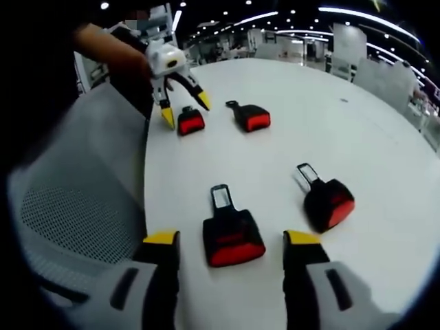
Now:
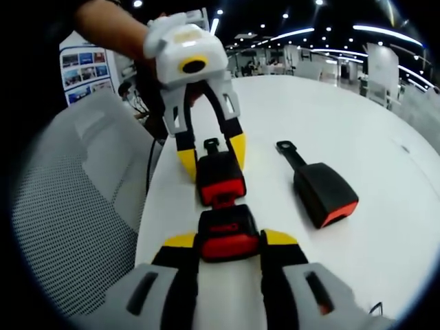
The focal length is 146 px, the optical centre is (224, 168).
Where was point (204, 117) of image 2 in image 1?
[176, 98]
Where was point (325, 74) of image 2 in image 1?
[290, 54]
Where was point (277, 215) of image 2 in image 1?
[225, 131]
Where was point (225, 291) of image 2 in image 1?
[200, 164]
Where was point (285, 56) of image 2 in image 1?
[249, 40]
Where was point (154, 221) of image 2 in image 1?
[155, 150]
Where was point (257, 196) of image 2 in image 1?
[213, 126]
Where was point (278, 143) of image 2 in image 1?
[226, 102]
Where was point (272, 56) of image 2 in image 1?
[235, 40]
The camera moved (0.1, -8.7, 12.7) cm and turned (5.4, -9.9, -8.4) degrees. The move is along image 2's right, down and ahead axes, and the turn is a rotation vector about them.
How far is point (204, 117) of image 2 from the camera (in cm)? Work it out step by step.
Match in image 1: (176, 98)
Lens distortion: too large to triangulate
Depth ≈ 39.2 cm
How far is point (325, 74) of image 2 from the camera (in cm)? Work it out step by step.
Match in image 1: (290, 54)
Lens distortion: too large to triangulate
Depth ≈ 364.2 cm
